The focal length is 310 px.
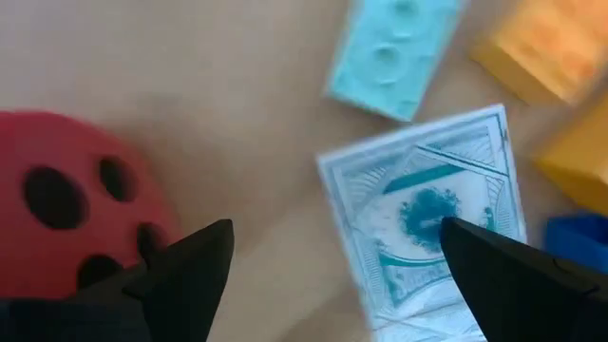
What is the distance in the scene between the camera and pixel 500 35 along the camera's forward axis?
0.111 m

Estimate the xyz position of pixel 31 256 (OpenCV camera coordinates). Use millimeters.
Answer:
(-66, 20, 73)

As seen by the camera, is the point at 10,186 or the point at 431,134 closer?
the point at 10,186

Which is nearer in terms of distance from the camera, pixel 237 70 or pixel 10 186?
pixel 10 186

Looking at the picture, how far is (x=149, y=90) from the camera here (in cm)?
13.0

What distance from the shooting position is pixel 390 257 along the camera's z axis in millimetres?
128

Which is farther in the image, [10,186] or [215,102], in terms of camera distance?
[215,102]

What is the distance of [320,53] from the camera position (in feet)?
0.417

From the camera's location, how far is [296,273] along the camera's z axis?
148mm

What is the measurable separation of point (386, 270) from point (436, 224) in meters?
0.028

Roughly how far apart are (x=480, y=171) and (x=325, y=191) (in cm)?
6.3

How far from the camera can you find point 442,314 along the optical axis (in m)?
0.135

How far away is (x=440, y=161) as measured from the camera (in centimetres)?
11.9

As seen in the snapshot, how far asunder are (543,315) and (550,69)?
89mm

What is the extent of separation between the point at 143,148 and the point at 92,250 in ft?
0.193

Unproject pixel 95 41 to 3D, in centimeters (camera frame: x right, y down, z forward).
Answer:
(-8.7, -5.5, 12.5)

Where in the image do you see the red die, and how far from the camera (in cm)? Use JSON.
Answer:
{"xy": [66, 209], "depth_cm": 8.6}

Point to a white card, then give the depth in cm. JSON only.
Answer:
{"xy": [427, 218], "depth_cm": 12.3}

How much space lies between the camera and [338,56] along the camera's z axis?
5.01 inches
